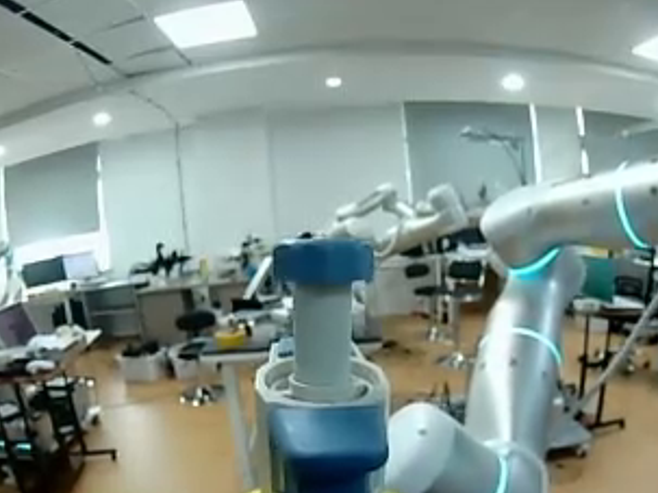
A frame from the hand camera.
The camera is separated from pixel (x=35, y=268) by 4.948 meters.
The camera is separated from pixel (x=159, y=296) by 3.860 meters.
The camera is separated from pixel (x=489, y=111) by 5.220 meters.
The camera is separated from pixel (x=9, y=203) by 4.987 meters.
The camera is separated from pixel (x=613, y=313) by 2.012 meters.
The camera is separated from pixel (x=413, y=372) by 3.351 meters.
